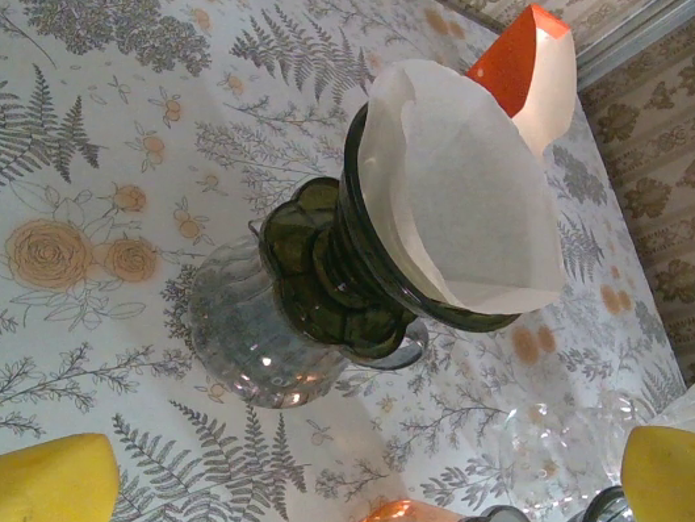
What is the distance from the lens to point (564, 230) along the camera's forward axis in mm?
632

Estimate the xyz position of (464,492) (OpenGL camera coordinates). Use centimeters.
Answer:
(8.9, -17.5, -38.1)

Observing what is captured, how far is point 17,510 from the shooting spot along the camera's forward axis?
70mm

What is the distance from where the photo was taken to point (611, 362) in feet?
1.915

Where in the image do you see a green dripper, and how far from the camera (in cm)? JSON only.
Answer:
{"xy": [368, 266], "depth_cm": 19.2}

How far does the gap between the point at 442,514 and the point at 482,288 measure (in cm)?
23.1

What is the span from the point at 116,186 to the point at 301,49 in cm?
22.9

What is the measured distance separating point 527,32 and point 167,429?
459 mm

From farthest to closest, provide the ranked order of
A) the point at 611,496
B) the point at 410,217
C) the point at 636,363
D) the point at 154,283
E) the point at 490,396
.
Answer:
the point at 636,363 > the point at 490,396 > the point at 154,283 > the point at 611,496 > the point at 410,217

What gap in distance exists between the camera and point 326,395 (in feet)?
1.123

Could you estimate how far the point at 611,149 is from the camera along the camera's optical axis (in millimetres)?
850

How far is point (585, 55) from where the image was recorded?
2.824 ft

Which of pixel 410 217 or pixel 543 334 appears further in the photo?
pixel 543 334

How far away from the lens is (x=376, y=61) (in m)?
0.522

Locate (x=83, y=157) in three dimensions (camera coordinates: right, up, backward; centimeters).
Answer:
(-15.5, 6.1, -30.4)

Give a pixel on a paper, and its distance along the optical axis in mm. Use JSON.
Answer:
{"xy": [460, 187], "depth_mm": 240}

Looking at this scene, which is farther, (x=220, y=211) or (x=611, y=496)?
(x=220, y=211)

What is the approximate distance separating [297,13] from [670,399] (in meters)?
0.636

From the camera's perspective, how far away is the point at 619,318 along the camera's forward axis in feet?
2.078
